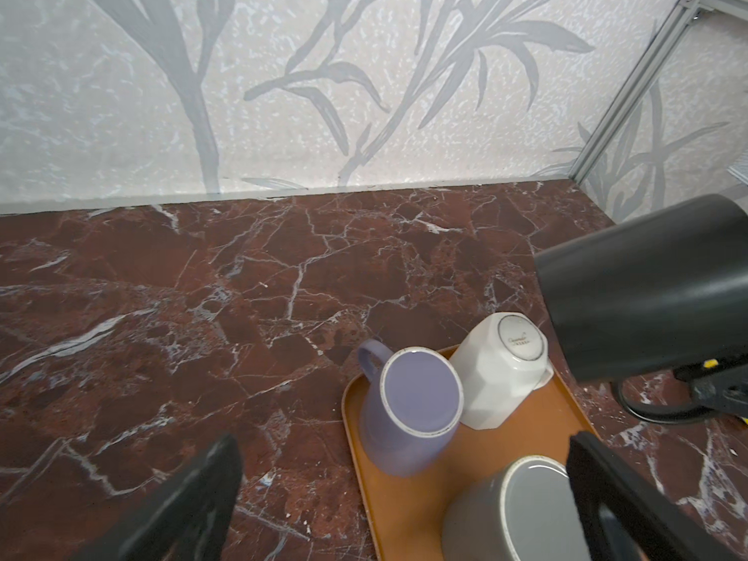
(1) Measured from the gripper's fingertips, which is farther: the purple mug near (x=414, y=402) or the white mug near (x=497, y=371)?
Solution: the white mug
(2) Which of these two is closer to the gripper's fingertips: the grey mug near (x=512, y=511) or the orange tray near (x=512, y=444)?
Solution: the grey mug
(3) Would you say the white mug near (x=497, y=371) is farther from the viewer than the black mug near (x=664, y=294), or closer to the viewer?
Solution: farther
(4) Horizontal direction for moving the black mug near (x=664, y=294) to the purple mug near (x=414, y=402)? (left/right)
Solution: left
